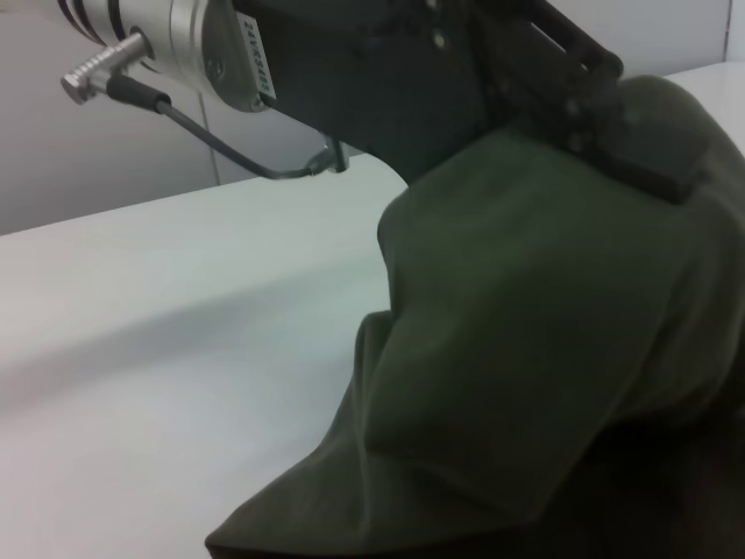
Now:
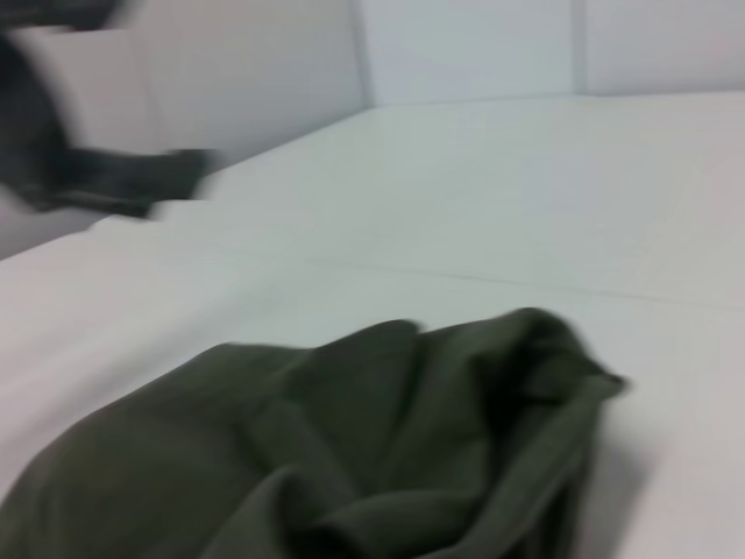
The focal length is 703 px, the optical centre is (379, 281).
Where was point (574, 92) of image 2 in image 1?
out of view
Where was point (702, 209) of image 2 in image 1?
out of view
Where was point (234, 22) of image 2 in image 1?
out of view
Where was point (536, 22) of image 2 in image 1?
out of view
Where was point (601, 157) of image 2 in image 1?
out of view
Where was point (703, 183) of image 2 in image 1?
out of view
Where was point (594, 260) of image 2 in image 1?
out of view
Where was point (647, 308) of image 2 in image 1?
out of view
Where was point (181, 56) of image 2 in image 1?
out of view
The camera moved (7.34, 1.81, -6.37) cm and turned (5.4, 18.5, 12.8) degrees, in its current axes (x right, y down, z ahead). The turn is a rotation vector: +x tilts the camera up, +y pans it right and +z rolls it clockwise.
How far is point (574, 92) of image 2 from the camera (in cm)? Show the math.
Match in image 1: out of view, so can't triangulate
Estimated depth ≈ 105.6 cm
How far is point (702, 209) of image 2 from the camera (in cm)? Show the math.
Match in image 1: out of view, so can't triangulate
Estimated depth ≈ 57.5 cm
